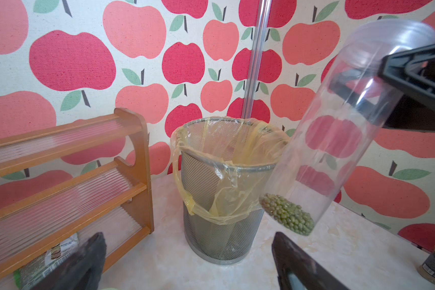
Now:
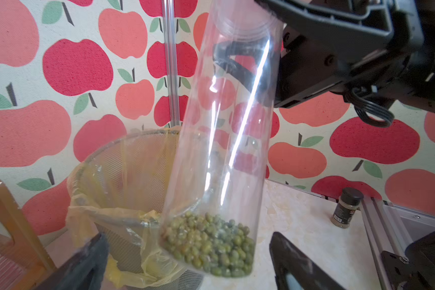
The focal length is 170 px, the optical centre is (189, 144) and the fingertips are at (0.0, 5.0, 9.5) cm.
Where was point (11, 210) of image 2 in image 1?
[145, 140]
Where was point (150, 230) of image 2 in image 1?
[228, 171]
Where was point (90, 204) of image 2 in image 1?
[187, 146]
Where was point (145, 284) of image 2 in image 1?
[209, 216]
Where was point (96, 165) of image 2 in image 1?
[188, 131]
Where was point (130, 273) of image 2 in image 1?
[199, 206]
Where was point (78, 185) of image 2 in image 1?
[180, 137]
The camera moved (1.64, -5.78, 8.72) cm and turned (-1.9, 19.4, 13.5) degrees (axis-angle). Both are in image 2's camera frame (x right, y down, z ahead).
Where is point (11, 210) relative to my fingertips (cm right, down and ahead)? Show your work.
In image 1: (145, 140)
Lens distortion: small
Without the rotation = (145, 140) rotated by (1.9, -19.4, -13.5) degrees = (75, 153)
Shift in x = 75 - 11 = 64 px
Pixels from centre = 75 - 189 = -114 px
Depth = (focal length * move right - pixels from centre * move ahead) / shift = (170 * 1.64 - (-114) * 8.72) / 64 = (278.8 - (-994.08)) / 64 = 1272.88 / 64 = 19.9 cm
Right of the camera ≈ -20.9 cm
Down from the camera ≈ 7.3 cm
From the fingertips = (right, down, depth) - fingertips = (-20.9, 7.3, 19.9) - (0.0, 5.0, 9.5) = (-20.9, 2.3, 10.4) cm
Is that point where the fingertips would close? no
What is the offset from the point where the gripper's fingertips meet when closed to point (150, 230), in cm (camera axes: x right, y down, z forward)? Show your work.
In image 1: (228, 171)
Lens distortion: small
Without the rotation = (228, 171) rotated by (1.9, -19.4, -13.5) degrees = (175, 162)
Shift in y = 162 - 230 = -68 px
Pixels from centre = 162 - 144 = 18 px
Depth = (focal length * move down - pixels from centre * move ahead) / shift = (170 * (-5.78) - 18 * 8.72) / (-68) = (-982.6 - 156.96) / (-68) = -1139.56 / (-68) = 16.8 cm
Right of the camera ≈ -3.9 cm
Down from the camera ≈ 8.0 cm
From the fingertips = (right, down, depth) - fingertips = (-3.9, 8.0, 16.8) - (0.0, 5.0, 9.5) = (-3.9, 3.0, 7.3) cm
Is that point where the fingertips would close? no
